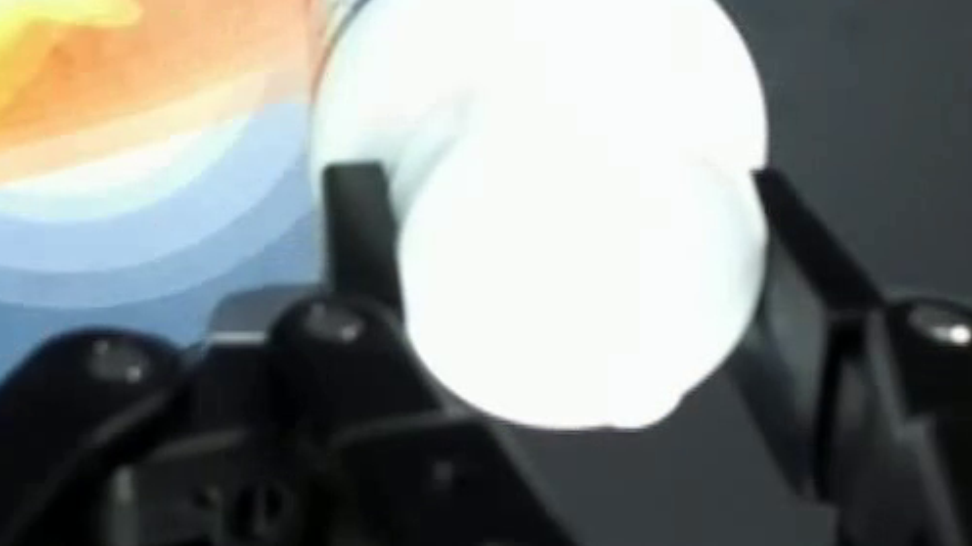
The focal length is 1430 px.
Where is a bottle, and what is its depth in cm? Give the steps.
Location: (534, 71)
Opposite edges: (313, 122), (767, 128)
Span in pixels = √((767 - 313)² + (128 - 122)²) = 454 px
Actual span ≈ 5.5 cm
Depth = focal length × actual span / span in pixels = 1430 × 5.5 / 454 = 17.3 cm
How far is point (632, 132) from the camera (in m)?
0.156
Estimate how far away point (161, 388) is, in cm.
11.5
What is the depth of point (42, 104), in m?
0.369
